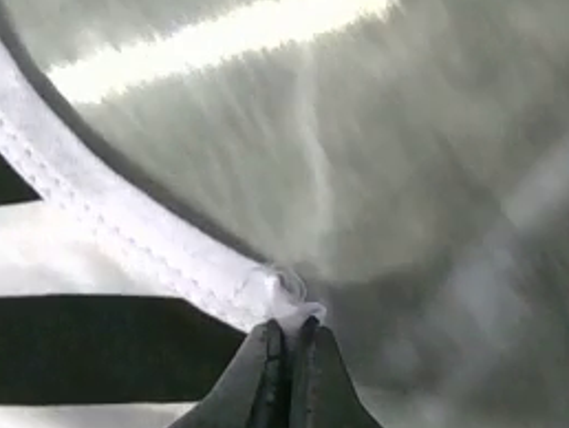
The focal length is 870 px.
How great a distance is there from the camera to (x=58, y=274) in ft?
0.52

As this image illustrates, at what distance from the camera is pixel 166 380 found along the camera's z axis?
15.8 cm

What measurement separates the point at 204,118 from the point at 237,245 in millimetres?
22

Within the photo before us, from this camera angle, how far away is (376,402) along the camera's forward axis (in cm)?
14.9

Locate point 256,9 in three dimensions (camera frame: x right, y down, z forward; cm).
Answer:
(-0.4, -3.2, 13.6)

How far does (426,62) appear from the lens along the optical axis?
0.427ft

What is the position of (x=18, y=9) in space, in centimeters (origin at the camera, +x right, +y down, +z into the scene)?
(-4.5, -3.4, 14.9)

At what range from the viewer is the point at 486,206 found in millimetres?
133

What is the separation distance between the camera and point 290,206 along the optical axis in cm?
14.4

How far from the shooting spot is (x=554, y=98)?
12.6 cm

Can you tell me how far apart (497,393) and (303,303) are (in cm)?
3.6

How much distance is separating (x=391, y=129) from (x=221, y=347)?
4.9 cm

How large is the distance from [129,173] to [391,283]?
0.05 m

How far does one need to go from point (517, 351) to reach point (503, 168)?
31mm

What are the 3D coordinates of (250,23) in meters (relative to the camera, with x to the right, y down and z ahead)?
(-0.005, -0.030, 0.137)

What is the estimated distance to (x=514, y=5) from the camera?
0.406 feet

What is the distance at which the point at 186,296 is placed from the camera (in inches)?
5.94

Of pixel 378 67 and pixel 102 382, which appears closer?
pixel 378 67
